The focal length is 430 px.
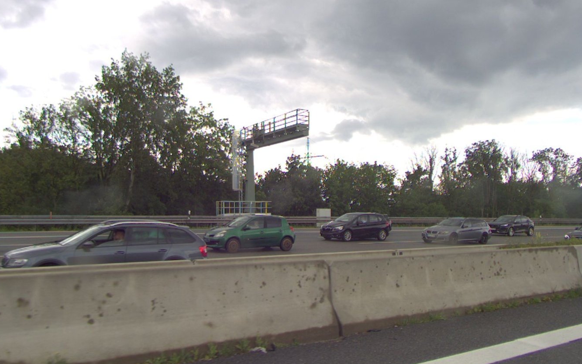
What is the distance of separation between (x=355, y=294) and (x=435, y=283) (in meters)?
1.53

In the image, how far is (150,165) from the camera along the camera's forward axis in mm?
53460

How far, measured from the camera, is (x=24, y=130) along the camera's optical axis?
146 feet

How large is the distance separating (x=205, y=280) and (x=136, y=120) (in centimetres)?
4582

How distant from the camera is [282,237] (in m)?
18.3

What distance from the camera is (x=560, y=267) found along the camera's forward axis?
8475mm

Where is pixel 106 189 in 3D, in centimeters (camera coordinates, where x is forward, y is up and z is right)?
(5479, -96, -2442)

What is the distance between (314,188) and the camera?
77132 millimetres

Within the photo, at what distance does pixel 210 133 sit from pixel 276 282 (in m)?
57.7

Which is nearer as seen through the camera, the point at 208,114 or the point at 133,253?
the point at 133,253

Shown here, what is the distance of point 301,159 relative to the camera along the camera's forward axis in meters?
80.0

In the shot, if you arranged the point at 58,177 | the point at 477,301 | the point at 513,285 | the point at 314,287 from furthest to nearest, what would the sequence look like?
the point at 58,177
the point at 513,285
the point at 477,301
the point at 314,287

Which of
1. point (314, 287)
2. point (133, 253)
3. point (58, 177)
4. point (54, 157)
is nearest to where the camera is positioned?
point (314, 287)

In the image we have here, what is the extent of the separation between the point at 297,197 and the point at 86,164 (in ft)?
121

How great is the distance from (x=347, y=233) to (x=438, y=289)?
17.9 meters

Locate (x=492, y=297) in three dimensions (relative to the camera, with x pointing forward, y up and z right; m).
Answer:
(6.80, -1.68, 3.02)

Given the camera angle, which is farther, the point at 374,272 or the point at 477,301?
the point at 477,301

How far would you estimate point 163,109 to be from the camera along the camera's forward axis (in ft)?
182

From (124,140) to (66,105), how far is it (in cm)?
946

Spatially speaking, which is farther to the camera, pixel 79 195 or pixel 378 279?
pixel 79 195

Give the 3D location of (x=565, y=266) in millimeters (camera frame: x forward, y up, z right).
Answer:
(8567, -1520, 5071)

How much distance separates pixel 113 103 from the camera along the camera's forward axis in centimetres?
4951

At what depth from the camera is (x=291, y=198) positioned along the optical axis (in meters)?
76.0
